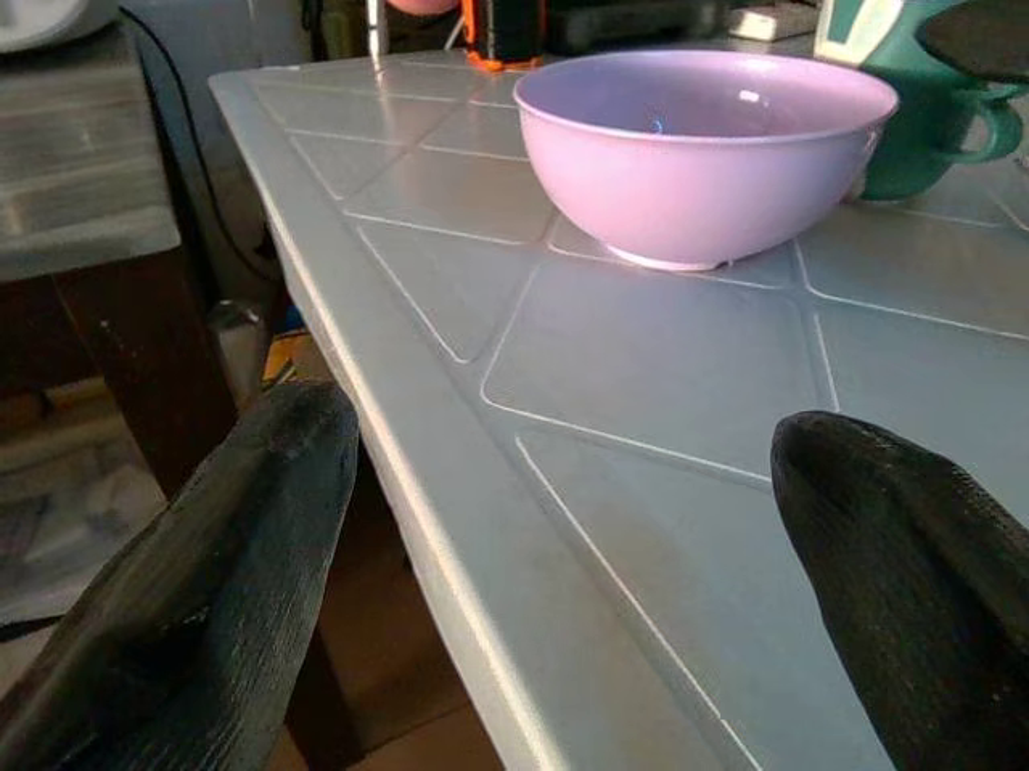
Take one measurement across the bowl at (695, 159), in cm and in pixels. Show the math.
Real span ≈ 12.4 cm
Edges: (529, 159), (867, 159)
Span in pixels = 867 - 529 = 338 px
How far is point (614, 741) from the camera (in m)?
0.120
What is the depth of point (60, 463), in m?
0.823
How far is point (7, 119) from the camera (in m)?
0.447
